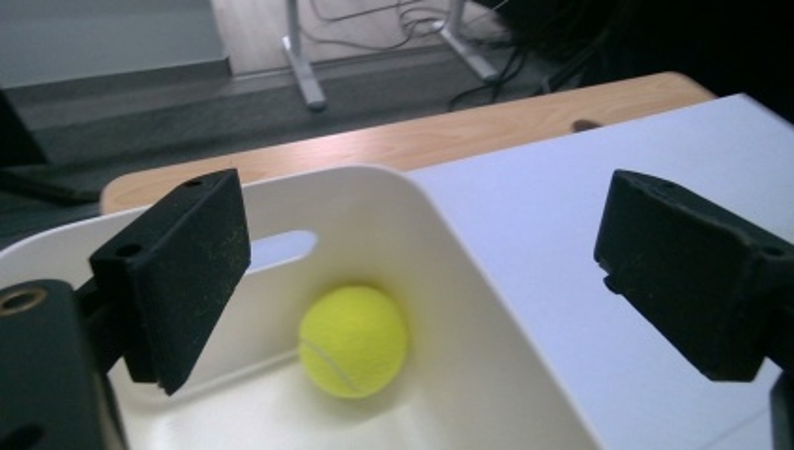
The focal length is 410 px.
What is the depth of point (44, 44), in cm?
126.3
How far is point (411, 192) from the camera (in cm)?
19.1
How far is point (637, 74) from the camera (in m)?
1.454
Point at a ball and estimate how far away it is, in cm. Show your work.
Location: (352, 342)
Edge pixels: (353, 285), (353, 398)
Span in pixels = 398 - 285 = 113 px
True span: about 6.5 cm
Depth = focal length * true span / span in pixels = 410 * 6.5 / 113 = 23.6 cm
